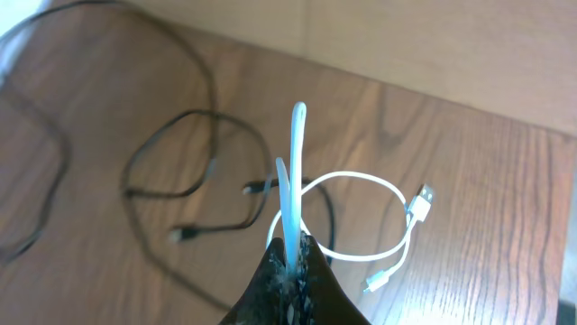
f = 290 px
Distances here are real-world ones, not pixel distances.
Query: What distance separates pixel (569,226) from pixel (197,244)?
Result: They're about 47.6 cm apart.
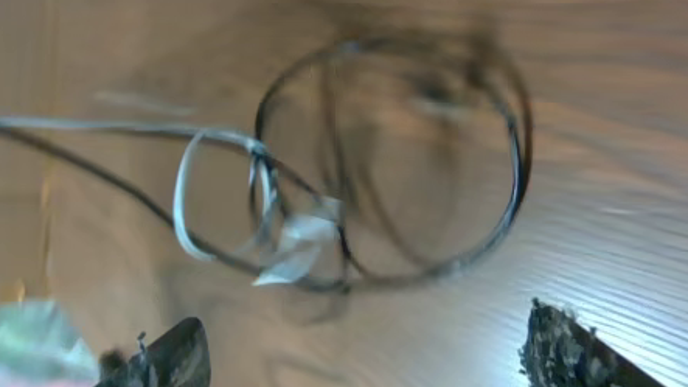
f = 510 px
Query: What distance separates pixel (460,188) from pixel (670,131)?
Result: They're about 10.8 cm apart.
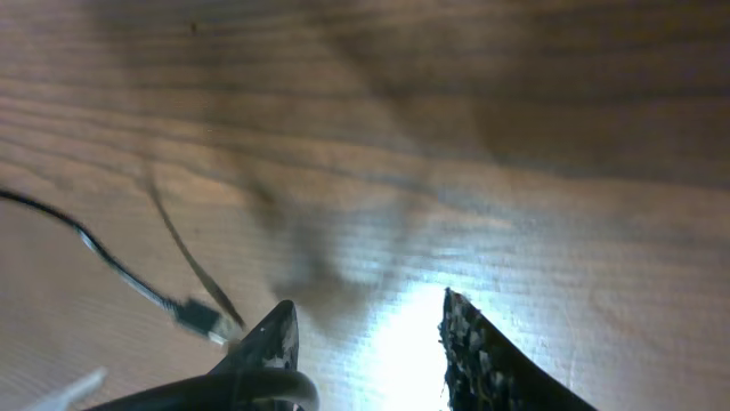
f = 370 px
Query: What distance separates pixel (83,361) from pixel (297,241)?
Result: They're about 21.9 cm apart.
